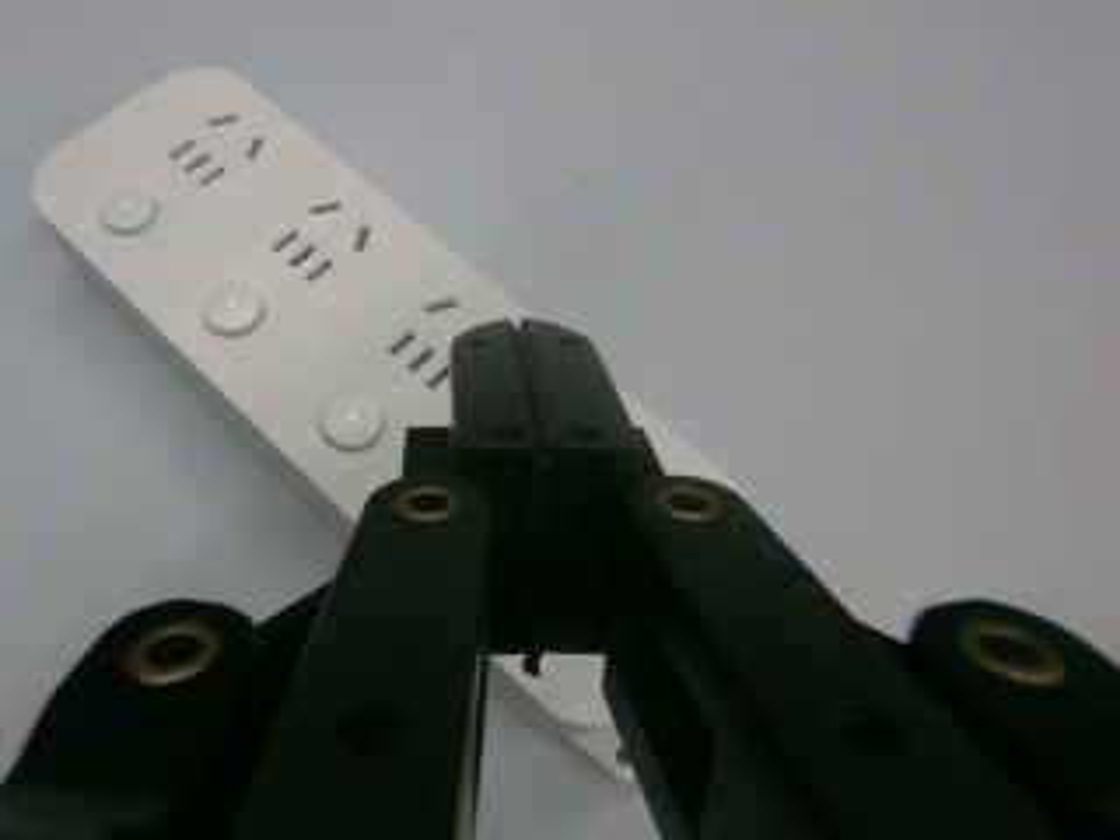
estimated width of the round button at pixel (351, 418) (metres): 0.015
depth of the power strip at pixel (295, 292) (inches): 7.6
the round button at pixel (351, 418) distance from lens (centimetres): 17.7
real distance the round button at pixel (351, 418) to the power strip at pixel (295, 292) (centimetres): 3.9
